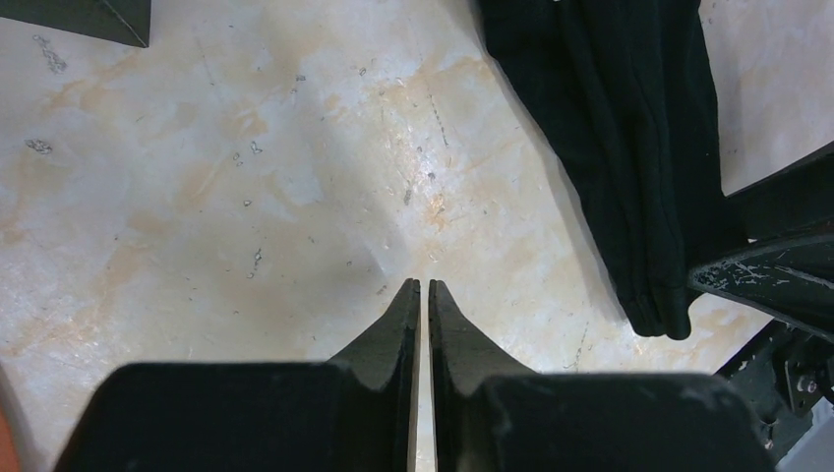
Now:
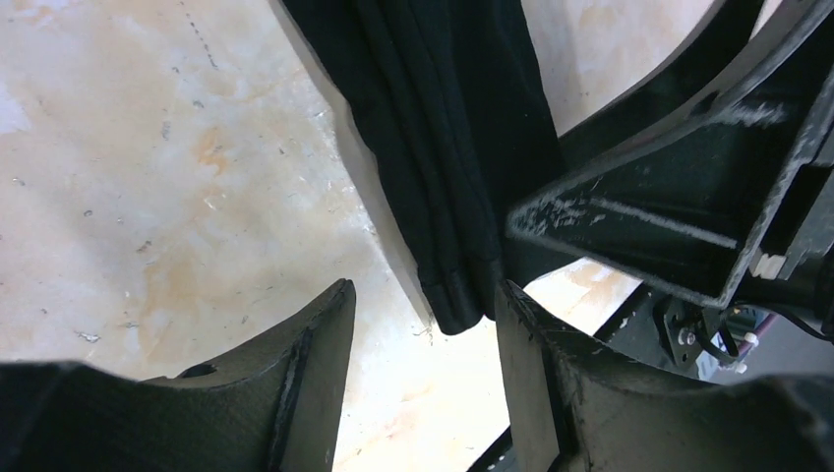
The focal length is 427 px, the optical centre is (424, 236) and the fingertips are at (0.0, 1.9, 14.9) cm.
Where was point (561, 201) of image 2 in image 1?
[744, 264]
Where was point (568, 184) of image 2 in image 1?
[753, 252]
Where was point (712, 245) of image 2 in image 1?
out of view
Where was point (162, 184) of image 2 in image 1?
[400, 240]
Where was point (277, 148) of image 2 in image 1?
[482, 210]
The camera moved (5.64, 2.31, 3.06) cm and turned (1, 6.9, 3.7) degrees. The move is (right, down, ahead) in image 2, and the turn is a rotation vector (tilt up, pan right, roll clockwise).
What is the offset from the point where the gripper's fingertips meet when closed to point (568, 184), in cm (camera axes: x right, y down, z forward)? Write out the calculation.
Same point in image 1: (753, 252)
Lens distortion: small
Corrected for the turn = (753, 252) rotated by (-1, -6.9, -3.7) degrees = (678, 240)
Shift in x = 678 - 568 = 110 px
Pixels from centre = 678 - 424 = 254 px
Depth = (focal length * move right - pixels from centre * move ahead) / shift = (427 * 5.64 - 254 * 3.06) / 110 = (2408.28 - 777.24) / 110 = 1631.04 / 110 = 14.8 cm
Right of the camera = (x - centre x) * depth / focal length = (568 - 424) * 14.8 / 427 = 5.0 cm
Down from the camera = (y - centre y) * depth / focal length = (184 - 236) * 14.8 / 427 = -1.8 cm
Offset = (right, down, depth) - fingertips = (5.0, -1.8, 14.8) - (0.0, 1.9, 14.9) = (5.0, -3.7, -0.1) cm
Between the fingers? no
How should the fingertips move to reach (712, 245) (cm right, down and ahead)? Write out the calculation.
Same point in image 1: out of view, so can't triangulate
Depth: about 14.2 cm
Right of the camera = (x - centre x) * depth / focal length = (712 - 424) * 14.2 / 427 = 9.6 cm
Down from the camera = (y - centre y) * depth / focal length = (245 - 236) * 14.2 / 427 = 0.3 cm
Offset = (right, down, depth) - fingertips = (9.6, 0.3, 14.2) - (0.0, 1.9, 14.9) = (9.6, -1.6, -0.7) cm
Between the fingers? no
